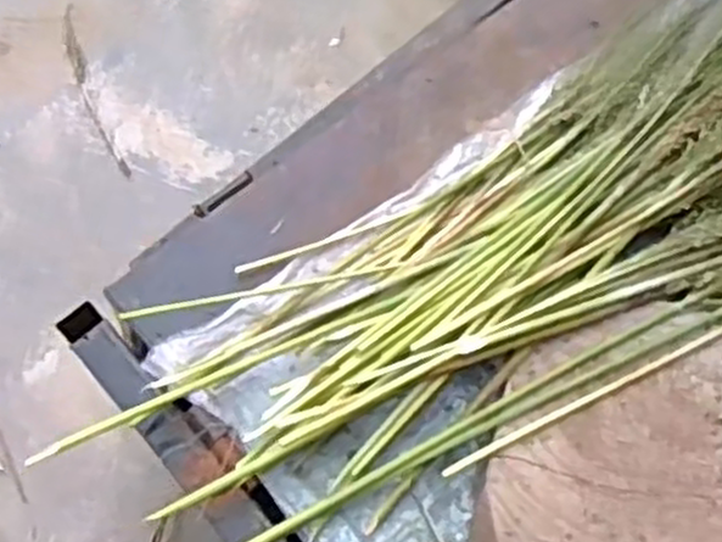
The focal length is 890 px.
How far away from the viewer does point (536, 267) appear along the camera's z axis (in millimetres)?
871

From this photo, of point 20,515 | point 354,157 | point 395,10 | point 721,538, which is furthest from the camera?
point 395,10

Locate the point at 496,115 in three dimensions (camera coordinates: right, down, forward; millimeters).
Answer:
(159, -184, 1033)

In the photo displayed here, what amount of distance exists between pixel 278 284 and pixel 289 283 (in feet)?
0.037

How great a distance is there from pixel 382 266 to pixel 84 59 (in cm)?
102.8

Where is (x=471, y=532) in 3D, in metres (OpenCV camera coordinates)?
(0.100, 0.232, 0.821)

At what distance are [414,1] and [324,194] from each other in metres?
0.985

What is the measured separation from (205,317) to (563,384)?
1.161 feet

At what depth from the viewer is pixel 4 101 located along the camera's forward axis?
1.644 m

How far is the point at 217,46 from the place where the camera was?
1730 mm

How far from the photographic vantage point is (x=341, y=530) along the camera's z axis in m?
0.812

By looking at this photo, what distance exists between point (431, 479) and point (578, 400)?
0.516 ft

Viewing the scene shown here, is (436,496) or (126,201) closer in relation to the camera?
(436,496)

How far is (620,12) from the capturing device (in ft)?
3.633

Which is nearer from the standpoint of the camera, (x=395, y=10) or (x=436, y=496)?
(x=436, y=496)

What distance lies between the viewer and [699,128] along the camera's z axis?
93.3 cm

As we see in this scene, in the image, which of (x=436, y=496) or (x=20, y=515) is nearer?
(x=436, y=496)

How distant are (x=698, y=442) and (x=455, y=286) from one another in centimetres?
26.7

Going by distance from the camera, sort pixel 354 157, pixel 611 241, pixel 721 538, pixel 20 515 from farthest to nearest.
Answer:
pixel 20 515, pixel 354 157, pixel 611 241, pixel 721 538

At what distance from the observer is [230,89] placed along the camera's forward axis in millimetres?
1683

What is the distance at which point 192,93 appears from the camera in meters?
1.677

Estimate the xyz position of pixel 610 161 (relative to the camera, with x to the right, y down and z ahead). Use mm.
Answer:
(263, -116, 924)

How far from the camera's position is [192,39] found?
5.699 feet
